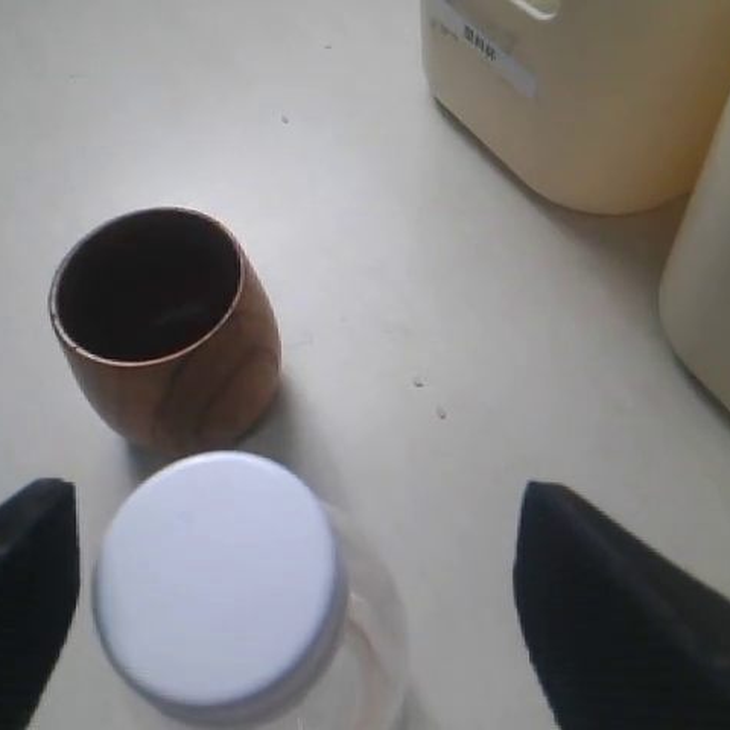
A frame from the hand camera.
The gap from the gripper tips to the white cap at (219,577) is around 1.5 centimetres.
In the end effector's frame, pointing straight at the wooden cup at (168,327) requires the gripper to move down.
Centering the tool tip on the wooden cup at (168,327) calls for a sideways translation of 5.1 centimetres to the left.
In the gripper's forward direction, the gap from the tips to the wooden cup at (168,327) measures 17.6 centimetres.
